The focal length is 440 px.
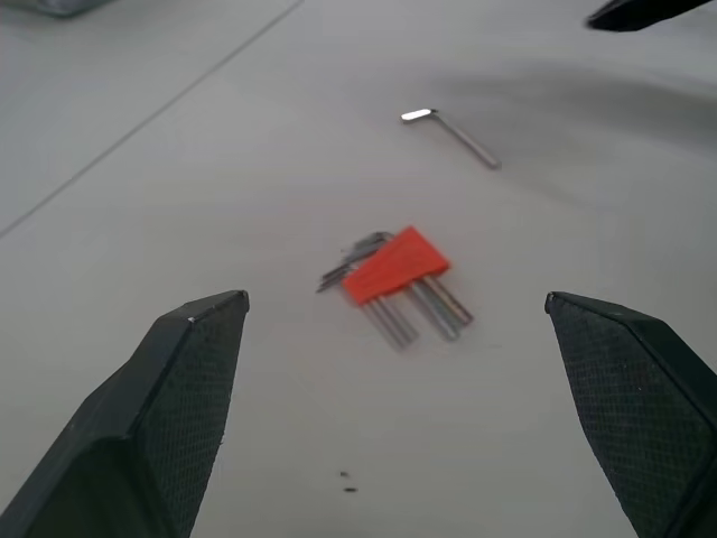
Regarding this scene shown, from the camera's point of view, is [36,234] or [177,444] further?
[36,234]

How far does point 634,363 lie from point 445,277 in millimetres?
139

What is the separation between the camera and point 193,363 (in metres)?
0.07

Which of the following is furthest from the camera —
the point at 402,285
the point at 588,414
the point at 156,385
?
the point at 402,285

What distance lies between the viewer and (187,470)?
6.8 centimetres

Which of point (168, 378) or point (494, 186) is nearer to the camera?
point (168, 378)

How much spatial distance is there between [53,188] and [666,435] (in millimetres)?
285

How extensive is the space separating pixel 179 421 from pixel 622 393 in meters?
0.07

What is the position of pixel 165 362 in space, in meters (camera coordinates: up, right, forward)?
(-0.013, -0.029, 0.065)

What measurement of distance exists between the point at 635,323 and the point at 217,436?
76mm

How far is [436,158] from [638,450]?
0.21 metres

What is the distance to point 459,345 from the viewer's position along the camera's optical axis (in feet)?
0.61

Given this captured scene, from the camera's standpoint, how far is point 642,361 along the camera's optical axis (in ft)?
0.23

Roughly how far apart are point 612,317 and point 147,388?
7.6 centimetres

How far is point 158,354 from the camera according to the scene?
0.07m

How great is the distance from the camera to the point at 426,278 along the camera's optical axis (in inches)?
8.19

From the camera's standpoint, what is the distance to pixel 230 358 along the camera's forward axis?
88mm

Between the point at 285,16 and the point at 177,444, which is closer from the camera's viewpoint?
the point at 177,444

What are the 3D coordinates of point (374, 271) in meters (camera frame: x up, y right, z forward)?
(0.000, 0.007, 0.208)

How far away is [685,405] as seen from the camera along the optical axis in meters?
0.06

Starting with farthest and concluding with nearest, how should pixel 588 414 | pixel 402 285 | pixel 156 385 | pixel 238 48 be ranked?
pixel 238 48
pixel 402 285
pixel 588 414
pixel 156 385

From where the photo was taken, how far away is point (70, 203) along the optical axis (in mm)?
233

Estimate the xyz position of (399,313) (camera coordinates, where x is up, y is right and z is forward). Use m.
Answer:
(-0.018, 0.018, 0.197)
